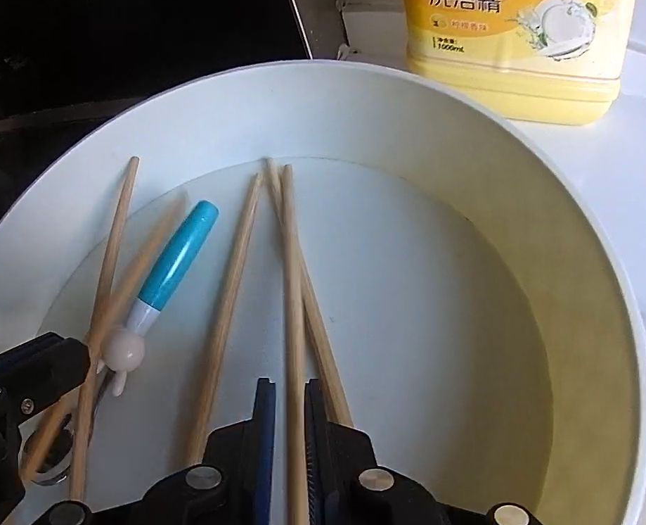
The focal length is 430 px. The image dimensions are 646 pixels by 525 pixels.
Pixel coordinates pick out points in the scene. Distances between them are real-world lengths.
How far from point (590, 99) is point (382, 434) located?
8.81 inches

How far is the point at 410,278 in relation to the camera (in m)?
0.18

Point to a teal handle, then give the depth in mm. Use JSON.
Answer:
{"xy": [176, 260], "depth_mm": 192}

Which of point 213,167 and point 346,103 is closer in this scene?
point 346,103

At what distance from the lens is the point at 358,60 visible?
0.32m

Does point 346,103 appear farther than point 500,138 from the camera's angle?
Yes

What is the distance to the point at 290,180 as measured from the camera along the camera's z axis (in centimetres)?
21.7

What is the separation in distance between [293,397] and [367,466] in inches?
3.08

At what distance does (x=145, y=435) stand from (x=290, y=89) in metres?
0.17

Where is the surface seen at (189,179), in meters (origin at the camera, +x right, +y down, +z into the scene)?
(-0.076, -0.049, 0.239)

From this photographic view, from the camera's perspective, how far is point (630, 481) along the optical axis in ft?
0.25

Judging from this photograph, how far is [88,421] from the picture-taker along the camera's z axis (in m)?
0.16

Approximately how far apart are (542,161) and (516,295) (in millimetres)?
60

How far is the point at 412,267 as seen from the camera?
183mm

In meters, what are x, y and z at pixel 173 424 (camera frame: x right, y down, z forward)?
(-0.062, 0.067, 0.164)

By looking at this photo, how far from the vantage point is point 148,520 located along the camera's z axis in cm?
5.7

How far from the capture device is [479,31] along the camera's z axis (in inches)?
7.85

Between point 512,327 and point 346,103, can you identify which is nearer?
point 512,327
